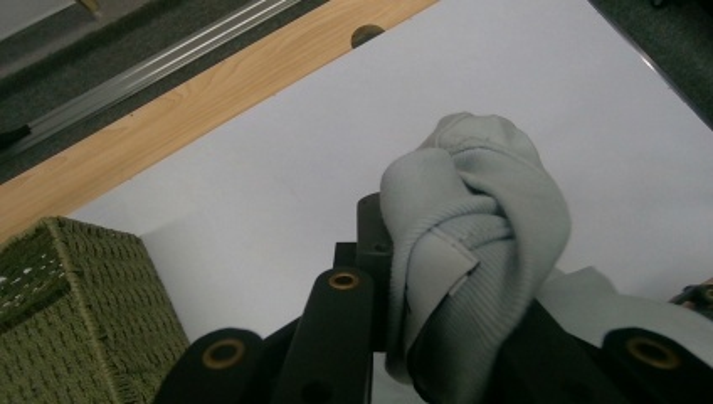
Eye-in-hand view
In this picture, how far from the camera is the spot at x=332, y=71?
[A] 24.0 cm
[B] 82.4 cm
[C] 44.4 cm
[C] 44.4 cm
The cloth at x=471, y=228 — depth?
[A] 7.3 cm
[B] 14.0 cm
[A] 7.3 cm
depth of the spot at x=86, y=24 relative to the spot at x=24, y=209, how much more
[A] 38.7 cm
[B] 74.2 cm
[B] 74.2 cm
